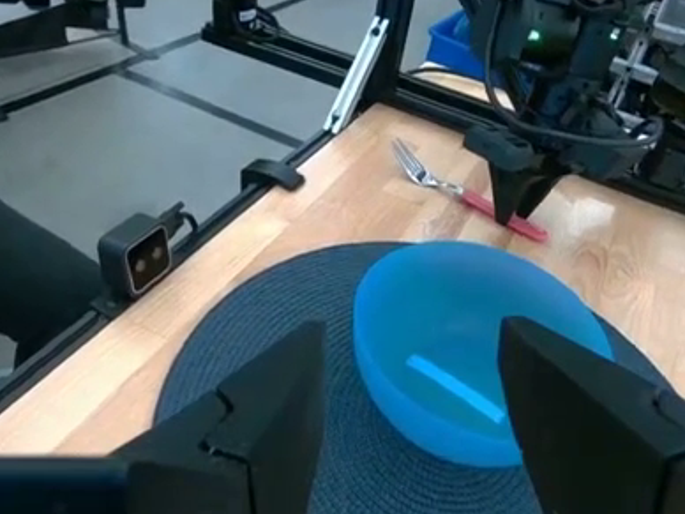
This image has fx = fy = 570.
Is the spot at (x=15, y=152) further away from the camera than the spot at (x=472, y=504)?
Yep

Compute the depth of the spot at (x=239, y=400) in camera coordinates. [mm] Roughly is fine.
71 mm

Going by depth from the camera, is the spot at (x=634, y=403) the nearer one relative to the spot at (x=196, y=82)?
Yep

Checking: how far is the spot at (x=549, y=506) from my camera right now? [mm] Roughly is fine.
85 mm

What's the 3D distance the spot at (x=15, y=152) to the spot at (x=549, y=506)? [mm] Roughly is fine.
2253 mm

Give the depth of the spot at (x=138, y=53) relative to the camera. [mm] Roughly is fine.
2675 mm

